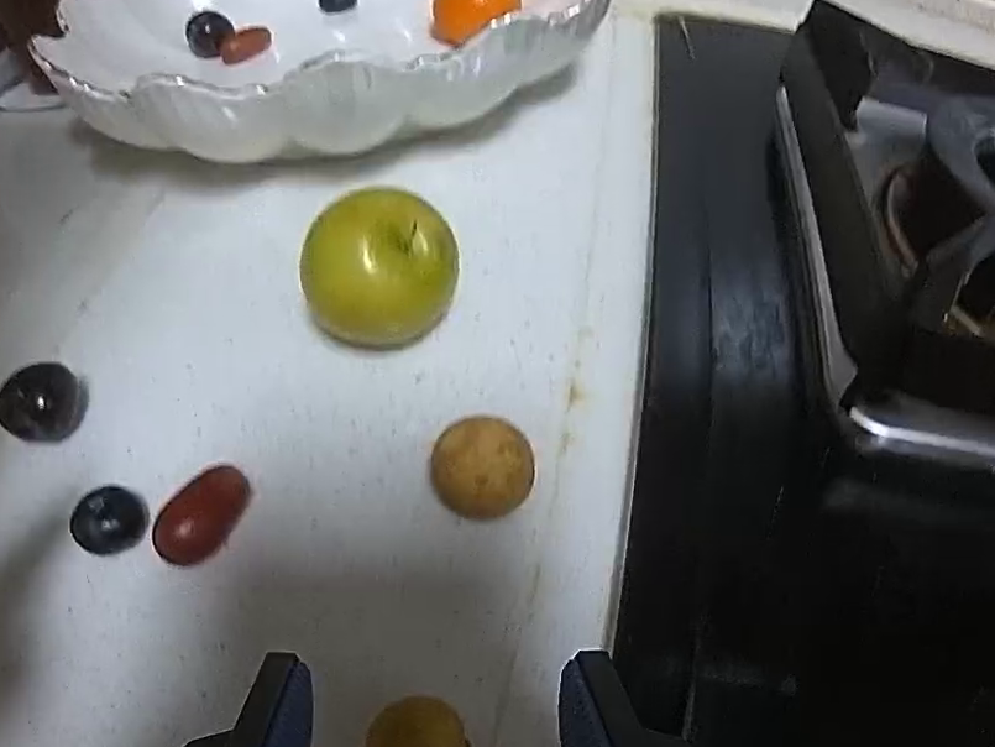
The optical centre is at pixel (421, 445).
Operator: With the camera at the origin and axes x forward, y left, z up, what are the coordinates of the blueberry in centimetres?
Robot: (20.1, 9.2, -1.5)
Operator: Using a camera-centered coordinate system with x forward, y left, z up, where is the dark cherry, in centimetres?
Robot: (22.1, 12.6, 2.1)
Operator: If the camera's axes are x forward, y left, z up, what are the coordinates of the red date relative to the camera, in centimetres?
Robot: (19.8, 6.2, -1.3)
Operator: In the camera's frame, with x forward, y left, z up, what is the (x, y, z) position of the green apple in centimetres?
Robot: (21.0, 1.6, 5.6)
